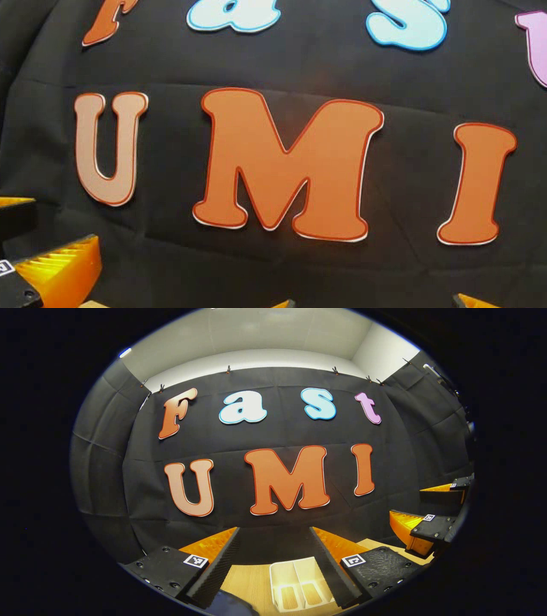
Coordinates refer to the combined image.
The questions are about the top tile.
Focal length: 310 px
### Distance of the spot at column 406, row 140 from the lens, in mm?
roughly 555 mm

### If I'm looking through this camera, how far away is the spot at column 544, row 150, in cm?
roughly 49.5 cm

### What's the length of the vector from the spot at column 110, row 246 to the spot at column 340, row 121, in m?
roughly 0.704 m

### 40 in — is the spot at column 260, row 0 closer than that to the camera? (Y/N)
Y

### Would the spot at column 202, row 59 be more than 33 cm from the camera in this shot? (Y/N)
Y

